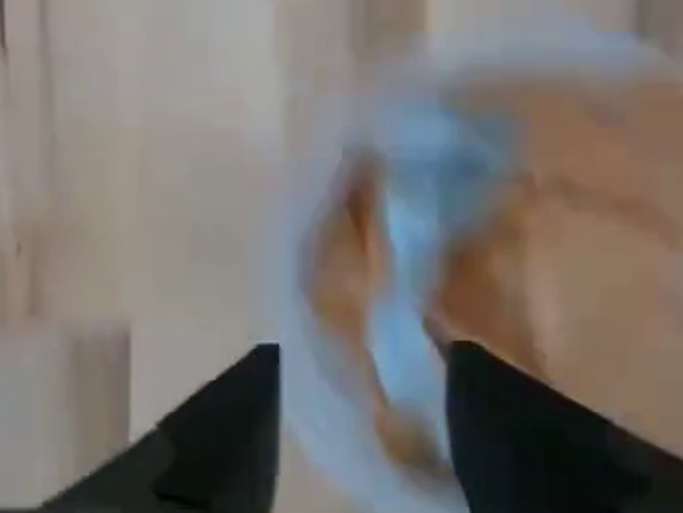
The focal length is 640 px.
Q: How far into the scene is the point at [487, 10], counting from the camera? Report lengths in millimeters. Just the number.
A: 213
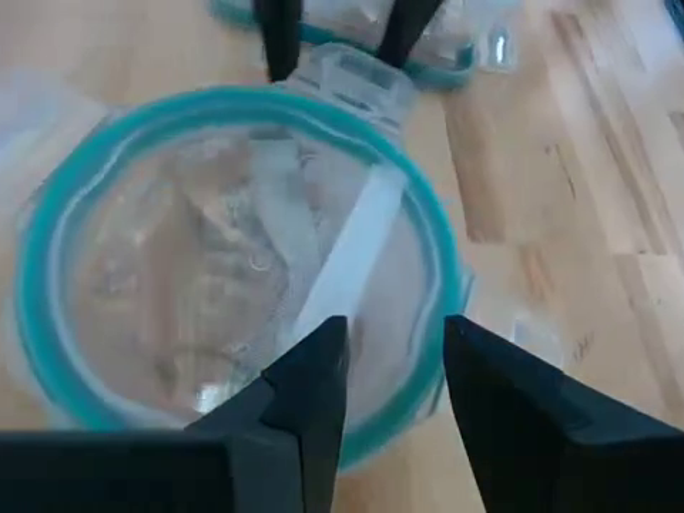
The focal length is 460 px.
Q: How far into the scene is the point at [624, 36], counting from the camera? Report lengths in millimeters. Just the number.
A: 365
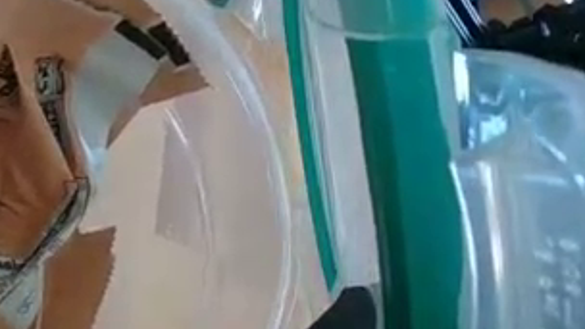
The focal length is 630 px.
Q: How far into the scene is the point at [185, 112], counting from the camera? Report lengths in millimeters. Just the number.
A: 284
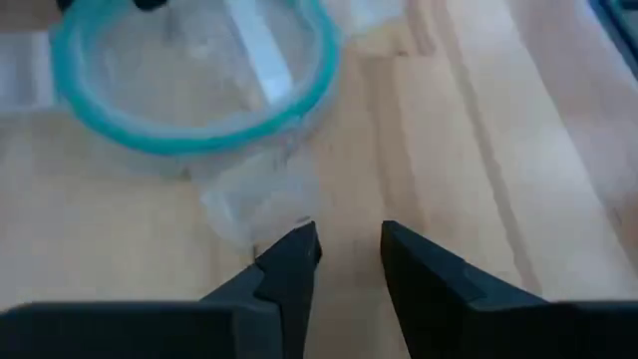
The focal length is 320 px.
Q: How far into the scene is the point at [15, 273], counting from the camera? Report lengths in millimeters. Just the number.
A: 100
